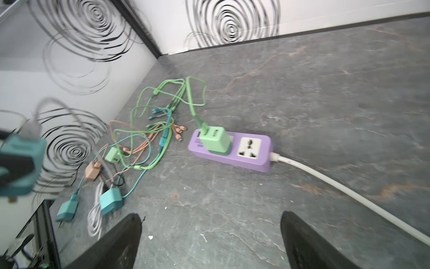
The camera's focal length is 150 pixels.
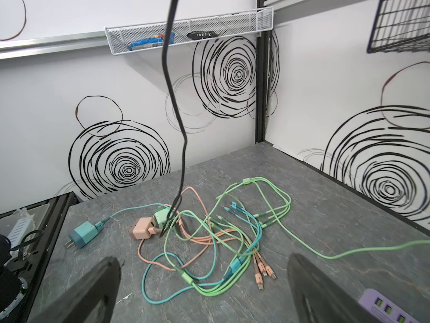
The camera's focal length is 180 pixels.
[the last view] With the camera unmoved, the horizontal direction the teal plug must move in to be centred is right.
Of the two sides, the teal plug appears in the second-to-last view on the left.
